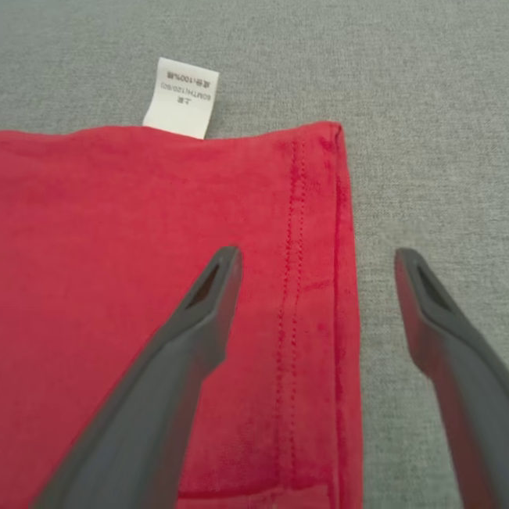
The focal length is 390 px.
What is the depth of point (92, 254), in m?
0.142
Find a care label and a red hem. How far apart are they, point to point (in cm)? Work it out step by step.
Care label: at (181, 98), depth ≈ 16.7 cm
Red hem: at (318, 203), depth ≈ 14.8 cm
Gap across the image ≈ 7.6 cm
Depth gap = 16.7 − 14.8 = 1.9 cm
Straight-line distance = √(gap across the image² + depth gap²) = √(7.6² + 1.9²) = 7.8 cm
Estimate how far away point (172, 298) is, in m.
0.135
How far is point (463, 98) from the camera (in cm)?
18.4
